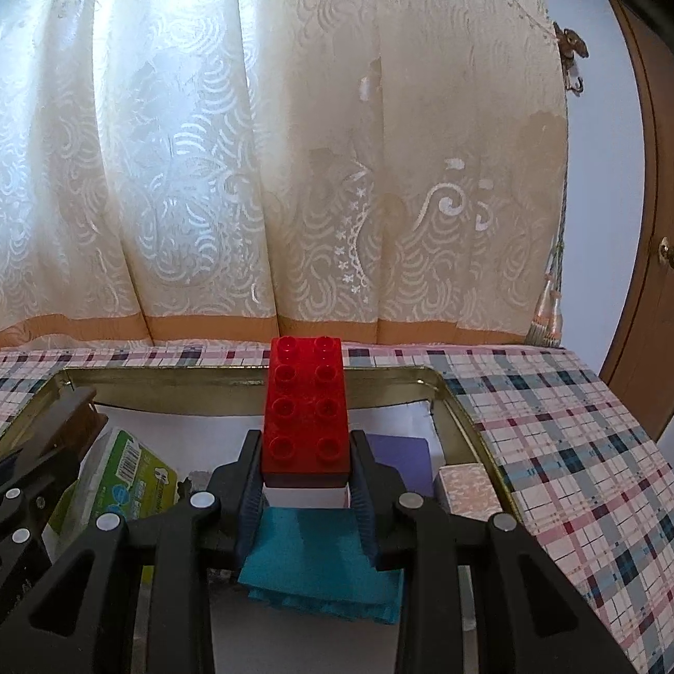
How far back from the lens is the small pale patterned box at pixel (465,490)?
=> About 12.4 centimetres from the camera.
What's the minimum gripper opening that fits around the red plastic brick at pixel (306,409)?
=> I'd put it at 3.0 centimetres.
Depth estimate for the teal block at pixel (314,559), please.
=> 9.9 centimetres.
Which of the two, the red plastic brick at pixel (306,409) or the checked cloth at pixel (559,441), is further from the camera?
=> I'd go with the checked cloth.
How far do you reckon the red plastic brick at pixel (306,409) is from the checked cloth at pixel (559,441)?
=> approx 23.6 centimetres
